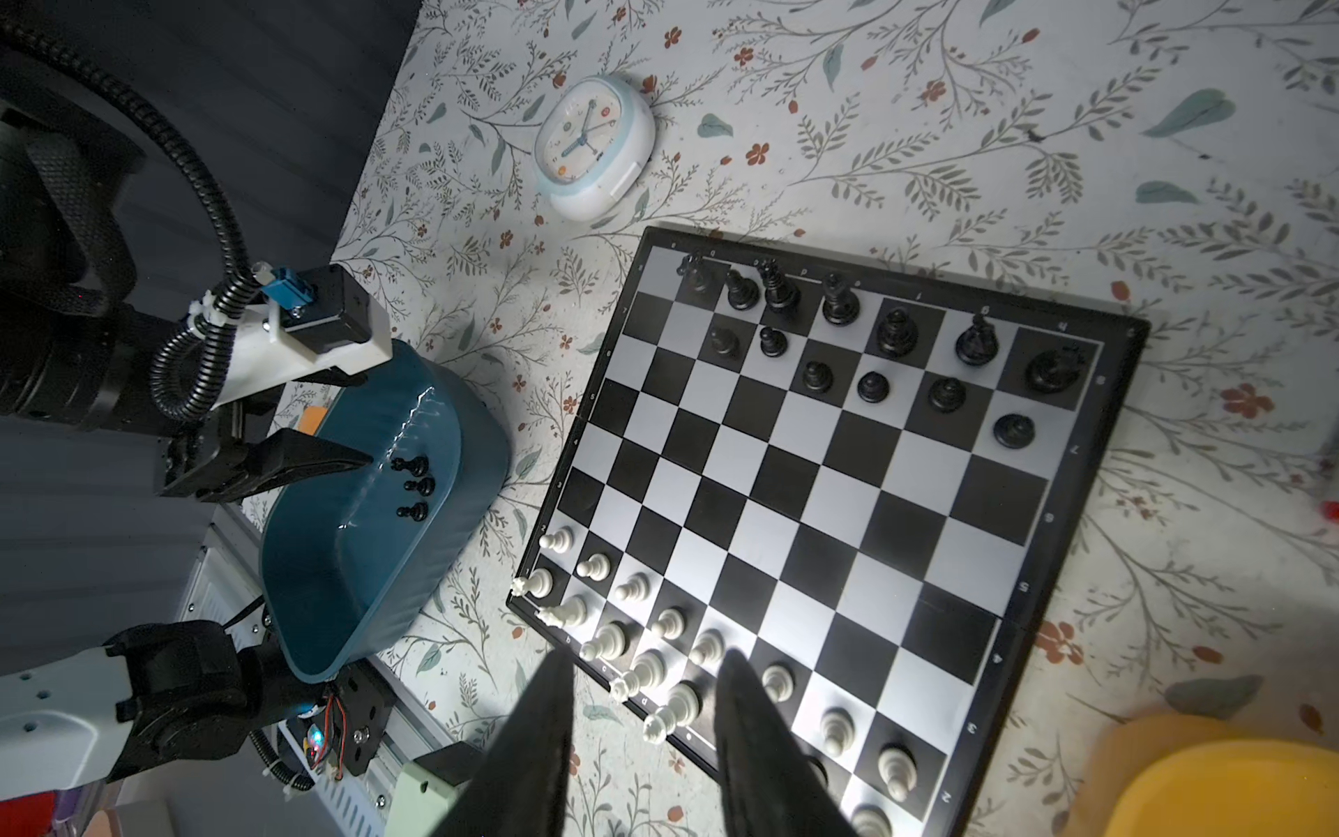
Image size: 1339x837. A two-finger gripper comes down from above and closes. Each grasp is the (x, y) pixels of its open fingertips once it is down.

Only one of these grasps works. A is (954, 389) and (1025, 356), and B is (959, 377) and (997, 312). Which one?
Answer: B

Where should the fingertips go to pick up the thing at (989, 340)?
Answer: [[940, 361], [1009, 331]]

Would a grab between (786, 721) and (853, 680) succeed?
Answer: No

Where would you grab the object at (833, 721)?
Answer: [[821, 758], [854, 704]]

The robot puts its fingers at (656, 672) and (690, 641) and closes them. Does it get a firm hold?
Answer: No

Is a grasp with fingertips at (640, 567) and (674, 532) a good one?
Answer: No

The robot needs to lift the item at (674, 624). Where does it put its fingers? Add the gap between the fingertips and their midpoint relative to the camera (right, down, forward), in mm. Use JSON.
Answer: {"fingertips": [[653, 639], [691, 606]], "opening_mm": 31, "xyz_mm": [15, 121, 281]}

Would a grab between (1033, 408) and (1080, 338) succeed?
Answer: Yes

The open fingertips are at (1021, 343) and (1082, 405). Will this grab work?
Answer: Yes

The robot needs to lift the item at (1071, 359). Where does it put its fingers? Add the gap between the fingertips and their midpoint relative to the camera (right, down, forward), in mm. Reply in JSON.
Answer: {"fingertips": [[1018, 388], [1086, 354]], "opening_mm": 29, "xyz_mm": [189, -16, 219]}

